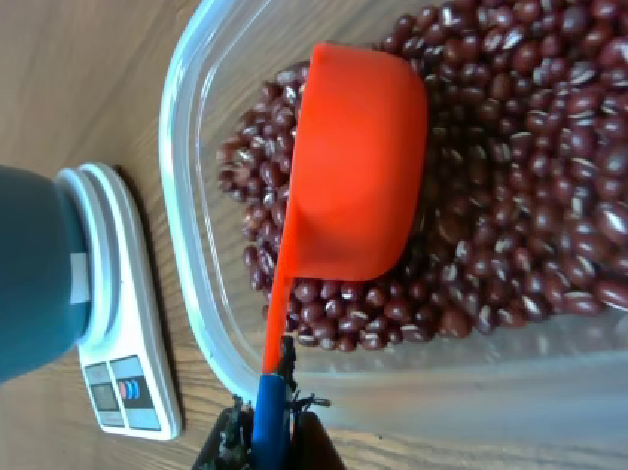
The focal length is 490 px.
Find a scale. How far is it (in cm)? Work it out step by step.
Pixel: (125, 365)
Opposite edges: (86, 163), (139, 436)
Size in pixels = √((139 − 86)² + (436 − 163)²) = 278 px
True size ≈ 21.3 cm
Depth = focal length × true size / size in pixels = 490 × 21.3 / 278 = 37.5 cm
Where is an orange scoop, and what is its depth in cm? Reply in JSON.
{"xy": [363, 113], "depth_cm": 10.7}
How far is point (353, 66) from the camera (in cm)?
11.1
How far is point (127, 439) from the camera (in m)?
0.429
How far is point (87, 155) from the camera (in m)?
0.453
